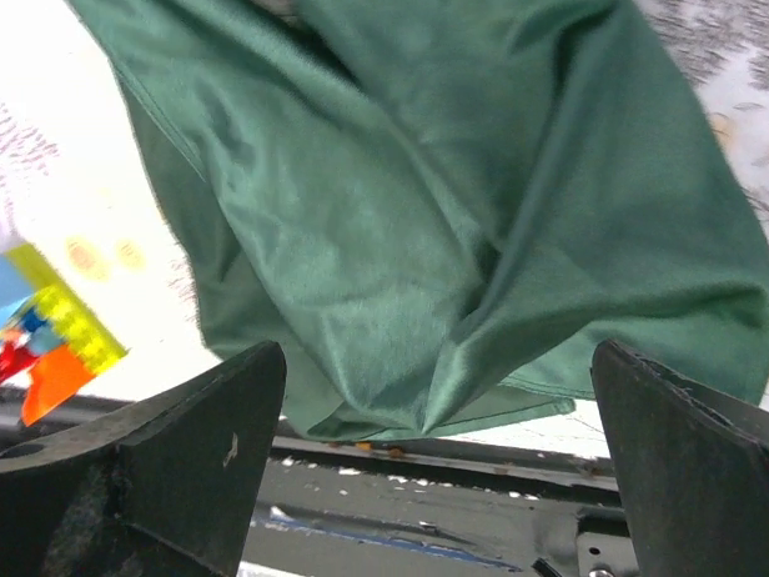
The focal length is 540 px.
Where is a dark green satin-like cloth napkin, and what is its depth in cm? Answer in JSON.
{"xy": [452, 199], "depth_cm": 20.5}
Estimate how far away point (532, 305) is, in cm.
17.9
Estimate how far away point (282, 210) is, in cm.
24.0
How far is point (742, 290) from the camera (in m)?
0.196
